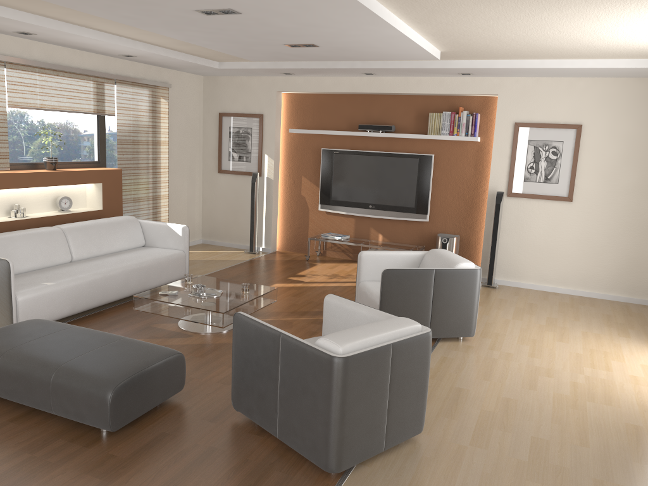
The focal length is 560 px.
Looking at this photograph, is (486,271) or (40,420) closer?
(40,420)

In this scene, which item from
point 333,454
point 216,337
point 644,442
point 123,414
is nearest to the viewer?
point 333,454

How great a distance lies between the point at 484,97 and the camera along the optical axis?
23.0 feet

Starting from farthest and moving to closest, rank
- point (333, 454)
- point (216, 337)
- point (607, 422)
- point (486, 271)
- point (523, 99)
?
point (486, 271) > point (523, 99) > point (216, 337) > point (607, 422) > point (333, 454)

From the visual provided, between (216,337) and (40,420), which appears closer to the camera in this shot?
(40,420)

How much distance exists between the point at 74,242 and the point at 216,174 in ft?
10.4

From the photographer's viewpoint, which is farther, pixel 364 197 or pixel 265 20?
pixel 364 197

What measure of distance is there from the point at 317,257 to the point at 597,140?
153 inches

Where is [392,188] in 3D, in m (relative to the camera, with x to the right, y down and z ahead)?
(0.92, -0.74, 7.57)

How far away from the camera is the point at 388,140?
7.59m

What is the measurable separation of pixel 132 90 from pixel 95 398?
4.95 meters

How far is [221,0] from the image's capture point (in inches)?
141

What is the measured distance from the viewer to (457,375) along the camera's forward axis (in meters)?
4.17

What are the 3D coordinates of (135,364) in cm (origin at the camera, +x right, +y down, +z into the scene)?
(-109, 70, 325)

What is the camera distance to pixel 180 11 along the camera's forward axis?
155 inches

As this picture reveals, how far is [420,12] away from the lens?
3.97 meters

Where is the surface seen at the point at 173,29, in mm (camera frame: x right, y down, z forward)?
(-1248, -1774, 4661)

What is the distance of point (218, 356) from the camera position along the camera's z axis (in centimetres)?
430

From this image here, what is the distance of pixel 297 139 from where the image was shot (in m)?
8.12

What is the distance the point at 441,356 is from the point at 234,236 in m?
4.69

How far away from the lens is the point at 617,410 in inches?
147

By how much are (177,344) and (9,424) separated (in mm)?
1472

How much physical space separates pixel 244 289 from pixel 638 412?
3.14m
